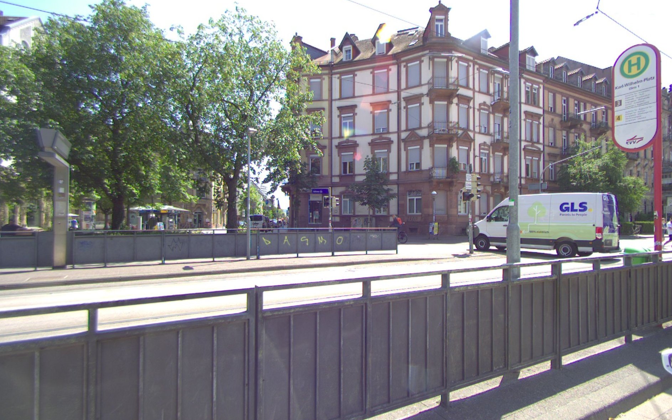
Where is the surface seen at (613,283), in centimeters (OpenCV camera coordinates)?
(305, 77, 382)

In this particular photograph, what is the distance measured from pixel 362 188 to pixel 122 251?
82.1ft

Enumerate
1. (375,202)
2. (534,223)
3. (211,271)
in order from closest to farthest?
(211,271), (534,223), (375,202)

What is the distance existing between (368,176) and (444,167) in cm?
730

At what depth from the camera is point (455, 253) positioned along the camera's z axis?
541 inches

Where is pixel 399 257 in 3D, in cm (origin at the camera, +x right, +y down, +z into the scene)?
(224, 161, 1222)

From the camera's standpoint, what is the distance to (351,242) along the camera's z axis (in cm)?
1346

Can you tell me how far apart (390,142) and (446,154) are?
16.8ft

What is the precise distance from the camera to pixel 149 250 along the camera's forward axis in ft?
33.4

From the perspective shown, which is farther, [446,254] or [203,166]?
[203,166]

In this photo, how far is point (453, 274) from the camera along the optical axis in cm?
895

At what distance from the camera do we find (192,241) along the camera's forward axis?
10789 millimetres

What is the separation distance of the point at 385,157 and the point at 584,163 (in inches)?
730

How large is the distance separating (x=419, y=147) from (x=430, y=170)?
2.51m

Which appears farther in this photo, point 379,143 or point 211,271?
point 379,143

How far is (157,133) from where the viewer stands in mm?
19347

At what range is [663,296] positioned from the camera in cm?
439

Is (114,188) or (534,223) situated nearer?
(534,223)

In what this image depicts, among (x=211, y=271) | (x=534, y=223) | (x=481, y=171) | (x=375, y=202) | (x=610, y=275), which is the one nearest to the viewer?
(x=610, y=275)

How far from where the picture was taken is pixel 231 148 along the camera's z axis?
20660 mm

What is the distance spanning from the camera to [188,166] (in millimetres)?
20270

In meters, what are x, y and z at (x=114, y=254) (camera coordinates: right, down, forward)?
(-6.16, 1.18, 9.79)

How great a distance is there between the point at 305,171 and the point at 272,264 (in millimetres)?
21385
